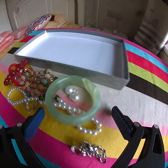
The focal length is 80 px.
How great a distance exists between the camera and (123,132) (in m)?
0.07

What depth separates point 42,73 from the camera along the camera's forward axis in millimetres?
140

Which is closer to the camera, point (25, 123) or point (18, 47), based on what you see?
point (25, 123)

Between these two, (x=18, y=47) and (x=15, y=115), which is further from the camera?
(x=18, y=47)

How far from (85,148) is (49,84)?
0.353ft

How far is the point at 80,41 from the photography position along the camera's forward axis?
21.9 centimetres

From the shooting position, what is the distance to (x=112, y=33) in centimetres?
64.8

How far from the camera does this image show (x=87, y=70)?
0.399 ft

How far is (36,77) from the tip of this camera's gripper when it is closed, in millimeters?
96

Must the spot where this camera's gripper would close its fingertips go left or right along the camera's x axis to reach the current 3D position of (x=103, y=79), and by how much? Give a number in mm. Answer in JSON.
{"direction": "right", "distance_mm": 39}

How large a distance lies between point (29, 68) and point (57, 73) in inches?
2.61

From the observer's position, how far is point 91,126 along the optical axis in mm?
101

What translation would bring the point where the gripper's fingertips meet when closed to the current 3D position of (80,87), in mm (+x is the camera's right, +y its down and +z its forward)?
(2, -34, 4)

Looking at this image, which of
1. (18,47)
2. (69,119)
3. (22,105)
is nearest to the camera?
(69,119)

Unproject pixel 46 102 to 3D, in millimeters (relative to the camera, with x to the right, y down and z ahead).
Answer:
(-50, 24, 96)

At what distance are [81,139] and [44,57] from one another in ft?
0.63

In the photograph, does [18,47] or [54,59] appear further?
[18,47]

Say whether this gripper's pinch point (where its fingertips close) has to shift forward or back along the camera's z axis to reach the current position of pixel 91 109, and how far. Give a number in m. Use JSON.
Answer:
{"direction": "back", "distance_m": 0.035}

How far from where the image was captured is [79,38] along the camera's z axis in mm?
232

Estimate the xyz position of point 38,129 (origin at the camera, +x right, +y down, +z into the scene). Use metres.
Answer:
(-0.067, 0.069, 0.092)

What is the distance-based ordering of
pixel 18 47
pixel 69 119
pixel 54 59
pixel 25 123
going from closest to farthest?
pixel 25 123
pixel 69 119
pixel 54 59
pixel 18 47

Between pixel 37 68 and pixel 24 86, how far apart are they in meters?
0.06

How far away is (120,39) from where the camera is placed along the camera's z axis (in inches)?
7.88

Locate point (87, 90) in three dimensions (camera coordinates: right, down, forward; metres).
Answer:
(0.005, 0.010, 0.122)

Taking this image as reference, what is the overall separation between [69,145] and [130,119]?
85 mm

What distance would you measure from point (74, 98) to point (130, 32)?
3.328 feet

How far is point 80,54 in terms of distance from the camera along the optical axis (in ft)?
0.60
